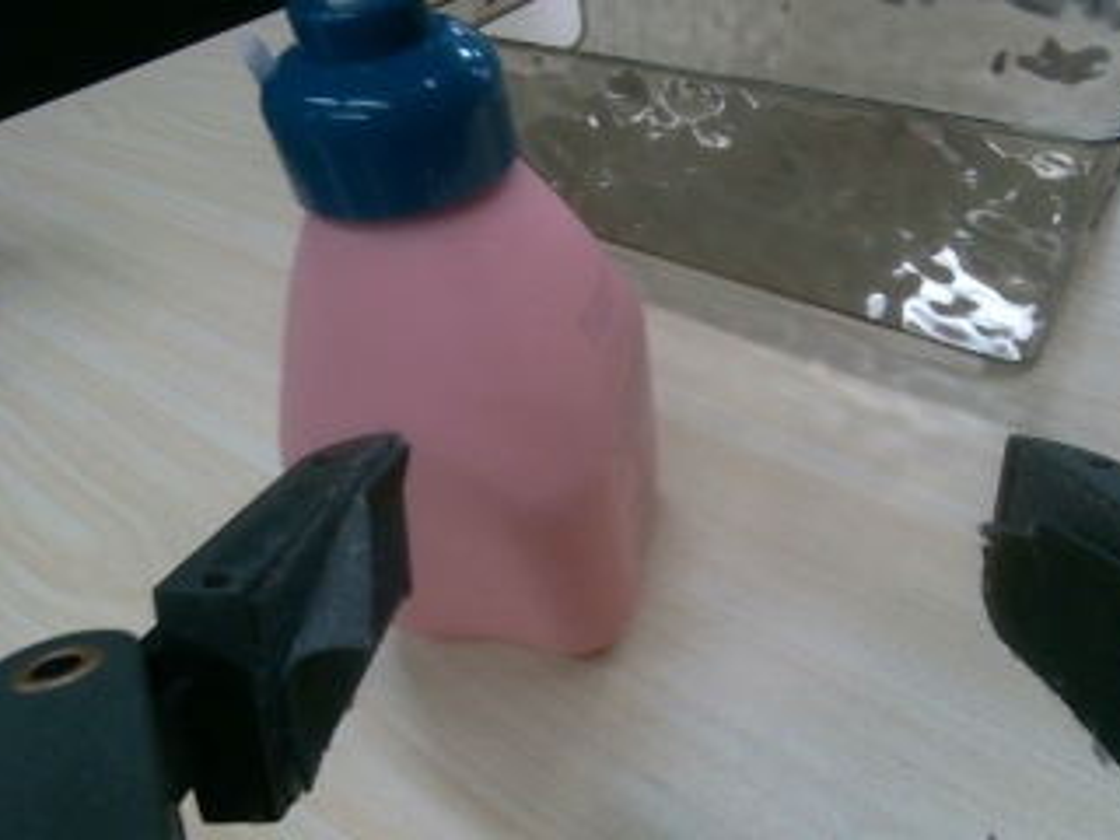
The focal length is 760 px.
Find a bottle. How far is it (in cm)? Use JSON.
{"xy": [470, 330], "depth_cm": 12.4}
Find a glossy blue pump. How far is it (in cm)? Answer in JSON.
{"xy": [383, 96], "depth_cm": 10.6}
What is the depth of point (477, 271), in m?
0.12
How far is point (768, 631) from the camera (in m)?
0.19
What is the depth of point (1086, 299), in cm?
26.3
